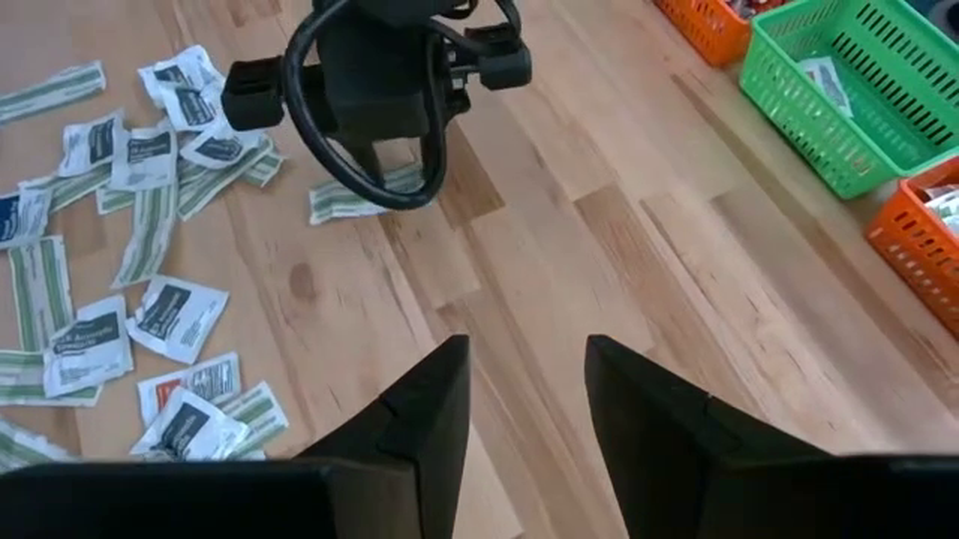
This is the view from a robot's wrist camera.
the orange basket at <910, 237> side relative to gripper (left/right)	Right
the white packet at <174, 319> left-right offset	0.218 m left
the green basket at <893, 54> distance (gripper tips)	0.428 m
end effector to the white packet at <174, 319> axial	0.190 m
